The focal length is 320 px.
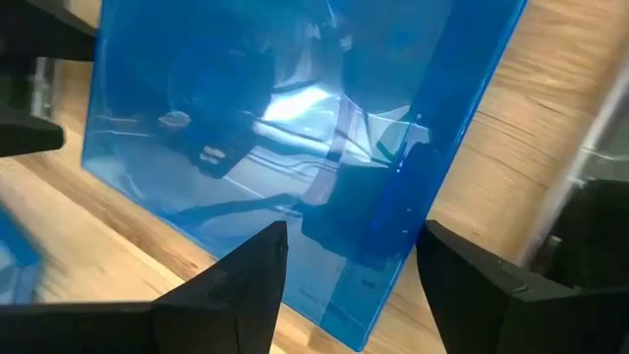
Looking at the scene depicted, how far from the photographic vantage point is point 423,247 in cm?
9.3

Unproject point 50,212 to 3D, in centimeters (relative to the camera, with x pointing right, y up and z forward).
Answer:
(-19.3, -2.6, 22.5)

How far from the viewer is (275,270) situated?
8.5 centimetres

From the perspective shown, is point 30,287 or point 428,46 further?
point 30,287

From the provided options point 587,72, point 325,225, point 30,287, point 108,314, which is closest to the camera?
point 108,314

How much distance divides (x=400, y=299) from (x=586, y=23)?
102 mm

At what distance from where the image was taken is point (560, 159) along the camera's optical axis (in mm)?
91

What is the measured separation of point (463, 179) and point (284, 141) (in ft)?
0.216

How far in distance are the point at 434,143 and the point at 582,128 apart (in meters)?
0.039

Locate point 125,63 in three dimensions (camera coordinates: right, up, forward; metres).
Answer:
(-0.096, 0.056, 0.155)

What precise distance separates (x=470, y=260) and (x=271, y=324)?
5.3 centimetres

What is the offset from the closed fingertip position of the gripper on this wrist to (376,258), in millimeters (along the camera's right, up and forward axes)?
(10, -10, 4)

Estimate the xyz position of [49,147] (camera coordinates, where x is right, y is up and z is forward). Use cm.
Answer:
(-11.4, 1.3, 13.2)

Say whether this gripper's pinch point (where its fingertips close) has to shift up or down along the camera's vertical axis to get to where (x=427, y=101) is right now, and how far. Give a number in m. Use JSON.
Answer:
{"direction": "up", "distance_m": 0.042}

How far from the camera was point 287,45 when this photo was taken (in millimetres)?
117

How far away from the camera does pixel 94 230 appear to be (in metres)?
0.202

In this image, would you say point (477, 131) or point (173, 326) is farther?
point (477, 131)

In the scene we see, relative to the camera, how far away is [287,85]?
12.0cm

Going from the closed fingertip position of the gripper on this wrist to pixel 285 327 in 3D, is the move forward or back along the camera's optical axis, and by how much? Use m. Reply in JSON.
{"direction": "forward", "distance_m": 0.033}

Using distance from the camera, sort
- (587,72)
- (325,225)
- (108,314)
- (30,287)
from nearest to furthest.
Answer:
(108,314) → (587,72) → (325,225) → (30,287)

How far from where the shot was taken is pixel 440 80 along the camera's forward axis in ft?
0.319

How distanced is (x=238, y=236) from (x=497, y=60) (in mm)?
117

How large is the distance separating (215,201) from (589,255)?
13.6cm

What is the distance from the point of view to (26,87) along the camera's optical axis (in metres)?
0.191

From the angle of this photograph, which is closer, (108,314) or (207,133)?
(108,314)

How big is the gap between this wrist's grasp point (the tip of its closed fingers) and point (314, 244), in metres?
0.022

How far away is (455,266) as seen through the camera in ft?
0.248
